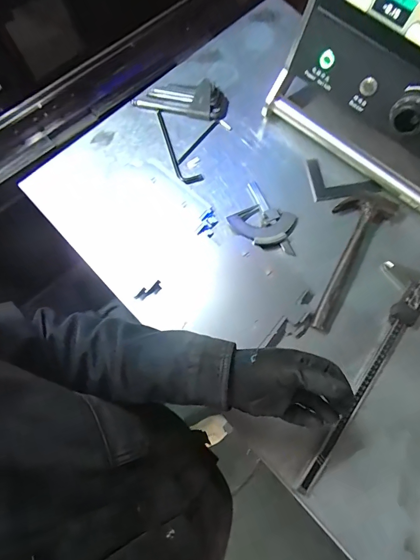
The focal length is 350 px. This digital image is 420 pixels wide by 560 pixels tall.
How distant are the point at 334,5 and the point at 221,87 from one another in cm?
24.3

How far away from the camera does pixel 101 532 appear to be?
27.7 centimetres

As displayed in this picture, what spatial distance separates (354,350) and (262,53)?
611 mm

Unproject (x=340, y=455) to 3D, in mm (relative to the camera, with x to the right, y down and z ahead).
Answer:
(199, 267, 534)

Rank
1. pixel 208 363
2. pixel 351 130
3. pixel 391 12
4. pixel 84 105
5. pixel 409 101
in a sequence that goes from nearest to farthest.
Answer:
pixel 208 363 < pixel 391 12 < pixel 409 101 < pixel 351 130 < pixel 84 105

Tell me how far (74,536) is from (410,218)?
66.2cm

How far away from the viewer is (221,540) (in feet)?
1.733

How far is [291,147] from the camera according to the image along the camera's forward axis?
0.665 metres

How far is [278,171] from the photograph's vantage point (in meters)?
0.656

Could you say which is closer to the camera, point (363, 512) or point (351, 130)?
point (363, 512)

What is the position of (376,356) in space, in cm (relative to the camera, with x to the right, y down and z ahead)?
(27.2, 12.4, 57.2)

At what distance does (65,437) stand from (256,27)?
819 millimetres

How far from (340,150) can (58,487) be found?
2.096 ft

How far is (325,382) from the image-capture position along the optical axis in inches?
14.41

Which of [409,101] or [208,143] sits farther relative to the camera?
[208,143]

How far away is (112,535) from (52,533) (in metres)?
0.056

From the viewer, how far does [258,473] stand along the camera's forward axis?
4.637ft

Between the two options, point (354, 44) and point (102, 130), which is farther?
point (102, 130)

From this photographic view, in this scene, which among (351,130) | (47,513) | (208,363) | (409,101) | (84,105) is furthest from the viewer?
(84,105)

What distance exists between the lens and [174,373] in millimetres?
405

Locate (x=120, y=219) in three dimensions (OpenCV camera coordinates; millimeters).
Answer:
(-174, -118, 694)

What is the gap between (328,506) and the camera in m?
0.521

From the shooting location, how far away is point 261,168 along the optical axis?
0.657 m
